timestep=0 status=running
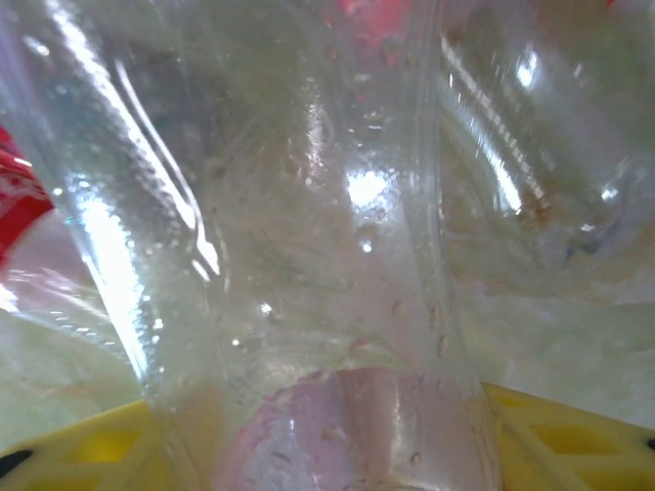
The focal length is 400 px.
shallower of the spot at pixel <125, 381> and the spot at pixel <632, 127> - the spot at pixel <632, 127>
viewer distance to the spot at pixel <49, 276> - 192 mm
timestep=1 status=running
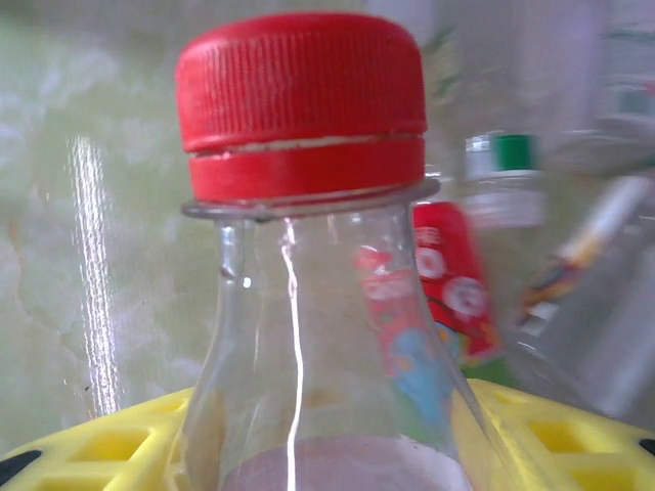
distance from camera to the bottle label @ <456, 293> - 187 mm
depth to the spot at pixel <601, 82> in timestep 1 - 207 mm
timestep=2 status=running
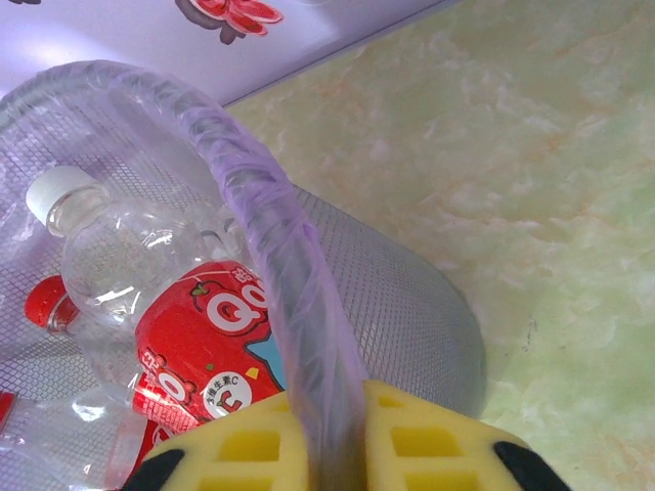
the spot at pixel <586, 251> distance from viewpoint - 288 mm
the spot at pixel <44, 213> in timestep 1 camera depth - 220 mm
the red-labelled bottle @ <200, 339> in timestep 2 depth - 149 mm
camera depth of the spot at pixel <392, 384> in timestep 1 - 69 mm
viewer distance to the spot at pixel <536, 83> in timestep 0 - 194 mm
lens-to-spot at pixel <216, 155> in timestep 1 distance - 65 mm
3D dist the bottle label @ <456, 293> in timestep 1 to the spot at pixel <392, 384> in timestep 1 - 127 mm
